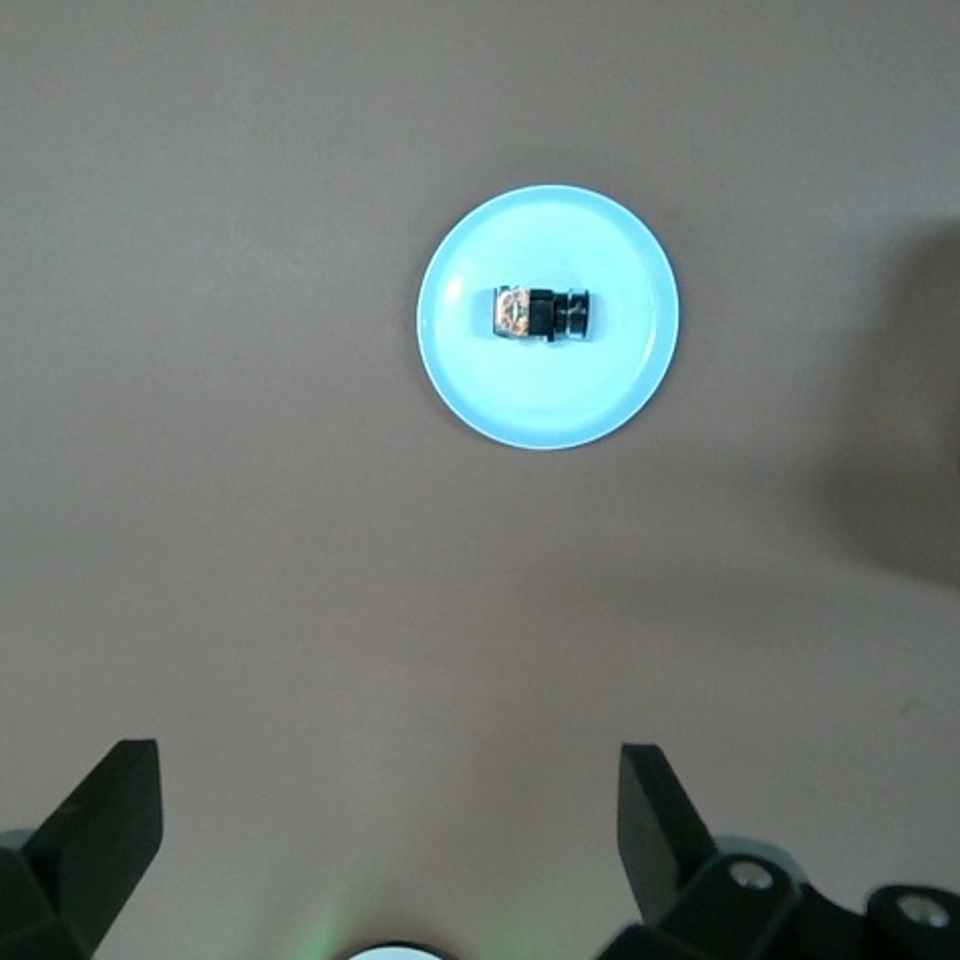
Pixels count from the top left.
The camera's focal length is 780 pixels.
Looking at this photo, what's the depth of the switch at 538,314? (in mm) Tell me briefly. About 543 millimetres.
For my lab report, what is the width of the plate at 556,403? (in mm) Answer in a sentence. It measures about 186 millimetres.
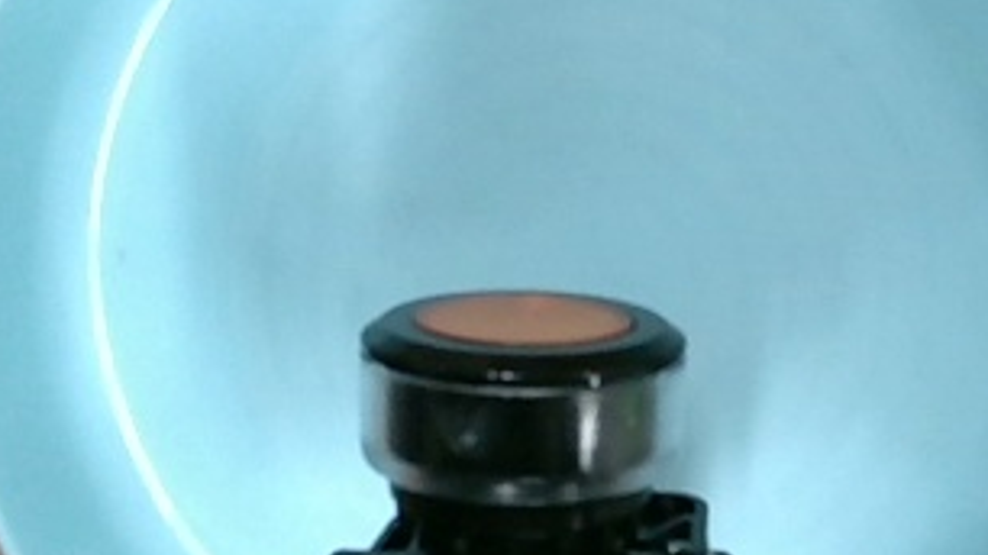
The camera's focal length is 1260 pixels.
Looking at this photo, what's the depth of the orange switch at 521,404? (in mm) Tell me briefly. About 123 millimetres.
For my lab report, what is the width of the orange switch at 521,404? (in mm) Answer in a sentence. It measures about 30 millimetres.
